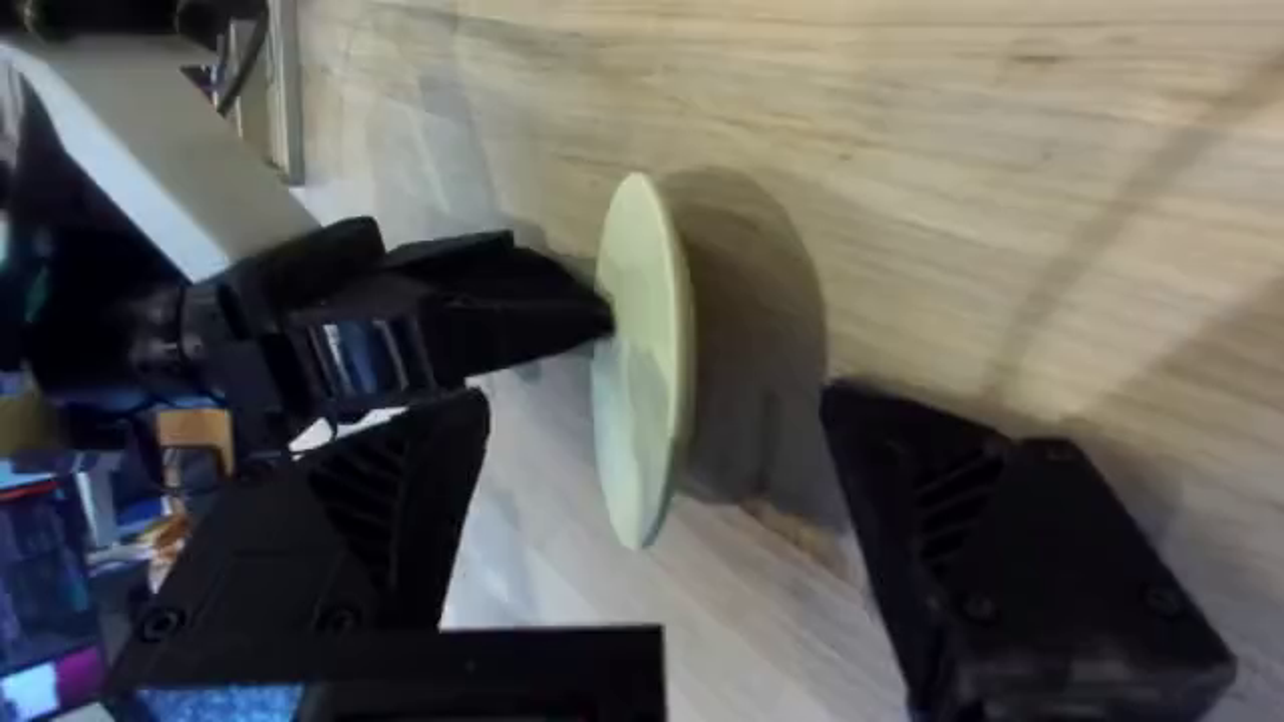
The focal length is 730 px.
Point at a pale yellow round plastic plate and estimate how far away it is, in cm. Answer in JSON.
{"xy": [645, 359], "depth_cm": 21.3}
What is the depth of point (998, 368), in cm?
17.3
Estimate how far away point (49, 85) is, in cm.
23.8
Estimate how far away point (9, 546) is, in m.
2.217
